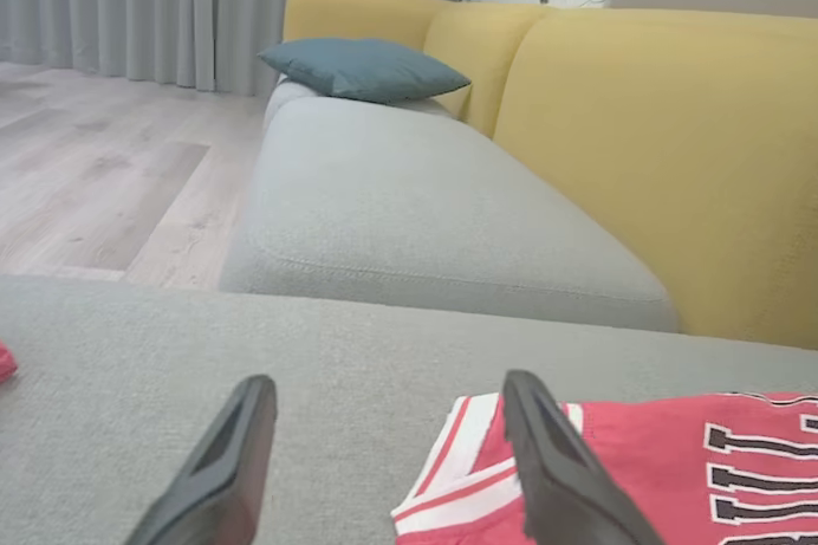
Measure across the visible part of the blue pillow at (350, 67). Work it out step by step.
Physical size ≈ 65.3 cm
Edges: (260, 58), (468, 81)
Apparent size = √((468 - 260)² + (81 - 58)²) = 209 px
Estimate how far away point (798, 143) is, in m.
0.619
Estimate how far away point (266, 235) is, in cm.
66.0
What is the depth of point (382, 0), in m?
2.561
